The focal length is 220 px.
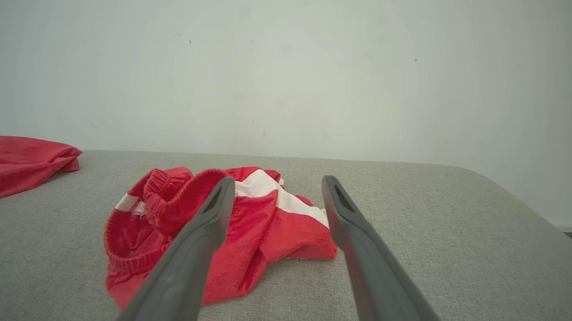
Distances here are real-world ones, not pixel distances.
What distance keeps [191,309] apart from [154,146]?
30.55 inches

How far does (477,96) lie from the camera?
1.754ft

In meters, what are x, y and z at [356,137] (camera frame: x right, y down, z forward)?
(0.197, -0.116, 0.620)

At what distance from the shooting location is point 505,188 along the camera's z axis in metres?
0.618

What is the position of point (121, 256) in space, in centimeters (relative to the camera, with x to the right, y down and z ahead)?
(-16.4, 7.8, 21.2)

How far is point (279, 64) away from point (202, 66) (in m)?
0.211

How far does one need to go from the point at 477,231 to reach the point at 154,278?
13.92 inches

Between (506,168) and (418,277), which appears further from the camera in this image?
(506,168)

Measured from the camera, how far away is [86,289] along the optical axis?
0.205 m

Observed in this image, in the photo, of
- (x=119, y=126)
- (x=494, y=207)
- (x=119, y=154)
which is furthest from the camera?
(x=119, y=126)

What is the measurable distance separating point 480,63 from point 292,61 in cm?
45.3

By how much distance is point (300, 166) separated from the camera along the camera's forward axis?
0.438 m

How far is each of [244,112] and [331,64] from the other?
267 mm

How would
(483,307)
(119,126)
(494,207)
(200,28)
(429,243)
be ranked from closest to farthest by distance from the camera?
(483,307), (429,243), (494,207), (200,28), (119,126)

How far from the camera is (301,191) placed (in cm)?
34.1

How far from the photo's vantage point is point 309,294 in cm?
20.3

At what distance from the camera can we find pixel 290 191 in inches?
13.37

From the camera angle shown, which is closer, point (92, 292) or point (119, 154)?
point (92, 292)

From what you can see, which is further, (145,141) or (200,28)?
(145,141)

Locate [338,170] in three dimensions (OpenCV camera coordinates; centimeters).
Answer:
(10.0, -1.6, 42.0)

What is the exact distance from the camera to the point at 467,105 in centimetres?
54.8

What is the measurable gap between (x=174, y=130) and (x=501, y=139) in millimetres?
935

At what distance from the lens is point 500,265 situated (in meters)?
0.226
